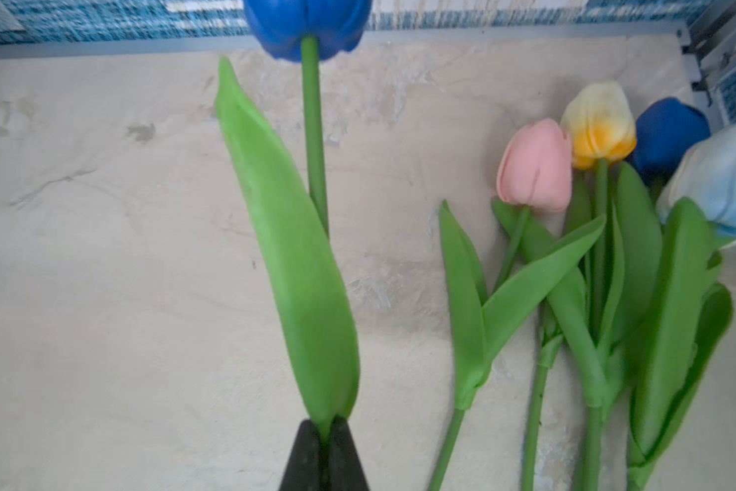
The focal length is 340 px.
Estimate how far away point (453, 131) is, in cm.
22.2
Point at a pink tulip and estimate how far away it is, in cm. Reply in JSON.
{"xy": [535, 165], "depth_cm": 17.2}
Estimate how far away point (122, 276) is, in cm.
21.7
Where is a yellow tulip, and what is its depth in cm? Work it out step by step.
Pixel: (598, 124)
Opposite edges: (586, 85), (609, 161)
Size in the image = sqrt((609 - 586)**2 + (161 - 85)**2) = 79 px
True size ~ 4.3 cm
Distance = focal length * true size / size in the image = 340 * 4.3 / 79 = 18.5 cm
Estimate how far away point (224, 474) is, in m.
0.180
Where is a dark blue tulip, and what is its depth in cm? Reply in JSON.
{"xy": [668, 133], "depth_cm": 17.2}
